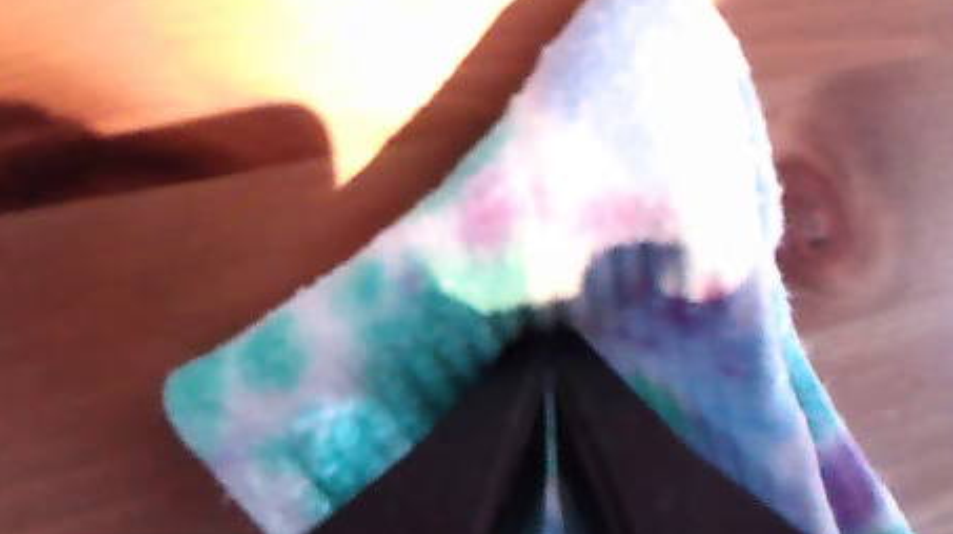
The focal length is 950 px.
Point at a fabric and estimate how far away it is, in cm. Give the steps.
Location: (615, 209)
Edge pixels: (194, 450), (772, 249)
Apparent size = √((772 - 194)² + (450 - 249)²) = 612 px
Actual size ≈ 8.2 cm
Depth = focal length × actual size / apparent size = 950 × 8.2 / 612 = 12.7 cm
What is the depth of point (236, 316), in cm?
12.1
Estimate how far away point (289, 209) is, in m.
0.120
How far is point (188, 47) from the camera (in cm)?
11.0
